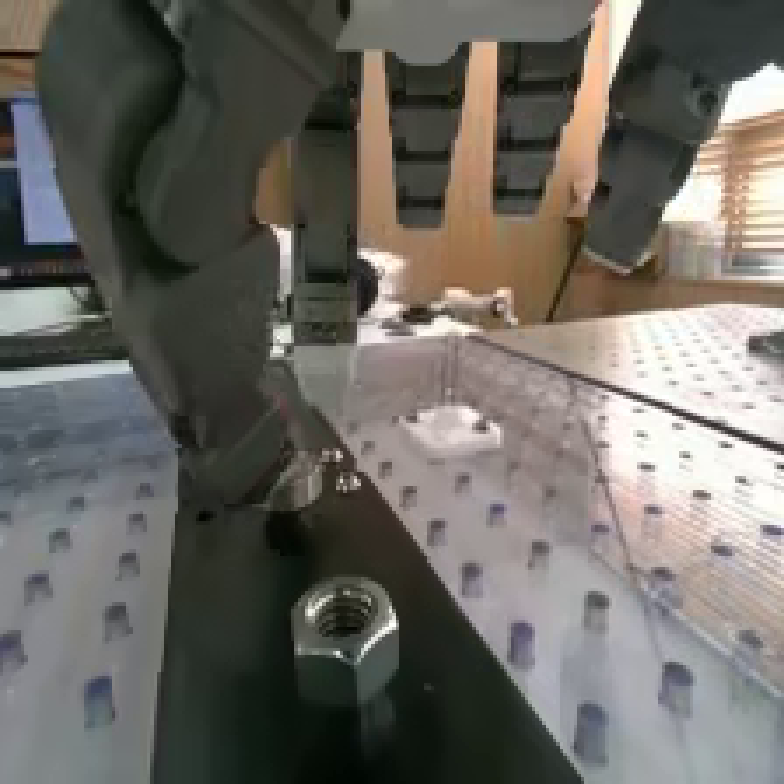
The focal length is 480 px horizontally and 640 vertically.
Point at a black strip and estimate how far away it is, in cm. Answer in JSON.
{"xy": [439, 701], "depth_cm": 9.3}
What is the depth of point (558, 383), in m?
0.312
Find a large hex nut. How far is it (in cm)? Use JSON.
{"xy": [344, 645], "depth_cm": 7.9}
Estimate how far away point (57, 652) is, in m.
0.120
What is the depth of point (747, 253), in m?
2.394
